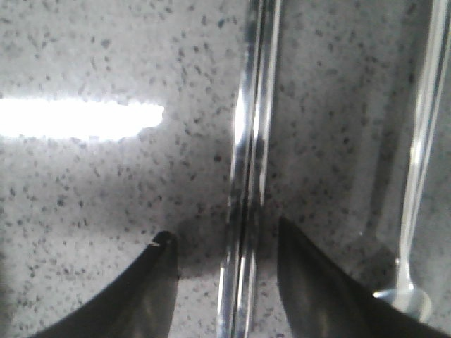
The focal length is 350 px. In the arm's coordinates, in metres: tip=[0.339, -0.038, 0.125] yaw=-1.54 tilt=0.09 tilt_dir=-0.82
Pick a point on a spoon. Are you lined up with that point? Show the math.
Spoon: pixel (406, 297)
Where the gripper would land: (229, 238)
Offset right in the picture ≈ 0.071 m
Offset up in the picture ≈ -0.030 m
Picture right, in the arm's axes = (cos(yaw), sin(yaw)) = (cos(-1.54), sin(-1.54)) = (0.031, -1.000)
Picture up, in the arm's axes = (-sin(yaw), cos(yaw)) = (1.000, 0.031)
Move = offset right * picture right + offset up * picture up = 0.071 * (0.031, -1.000) + (-0.030) * (1.000, 0.031) = (-0.028, -0.072) m
Goal = tip + move = (0.339, -0.038) + (-0.028, -0.072) = (0.311, -0.110) m
Length of the move = sqrt((-0.028)^2 + (-0.072)^2) = 0.077 m
Lined up (within 0.02 m)? 0.077 >= 0.02, so no
